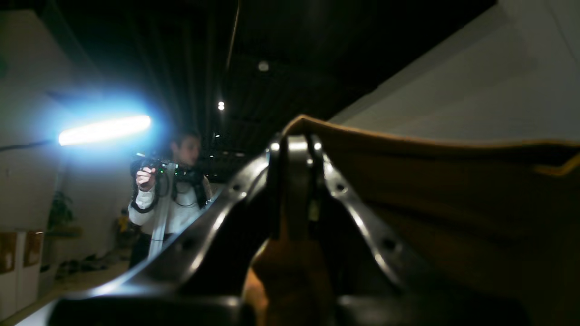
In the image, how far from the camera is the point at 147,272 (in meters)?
0.054
